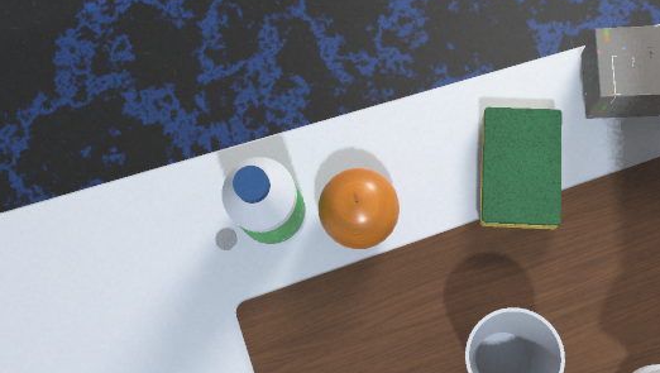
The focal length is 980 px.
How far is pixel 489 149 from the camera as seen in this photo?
0.92m

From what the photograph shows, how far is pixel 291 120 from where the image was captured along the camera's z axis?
76.11 inches

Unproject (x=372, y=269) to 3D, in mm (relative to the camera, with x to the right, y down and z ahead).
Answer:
(40, 80, 937)

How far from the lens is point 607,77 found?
88.4 centimetres

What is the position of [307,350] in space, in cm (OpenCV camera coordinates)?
(-2.1, 15.5, 92.7)

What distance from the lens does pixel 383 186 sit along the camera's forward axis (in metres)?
0.89

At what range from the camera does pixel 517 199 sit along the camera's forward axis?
913 mm

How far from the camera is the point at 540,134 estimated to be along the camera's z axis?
3.030ft

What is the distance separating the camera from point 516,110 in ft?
3.05

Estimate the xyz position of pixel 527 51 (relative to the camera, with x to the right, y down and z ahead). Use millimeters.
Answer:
(388, -266, 1925)

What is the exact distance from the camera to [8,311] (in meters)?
0.96

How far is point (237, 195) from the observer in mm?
834
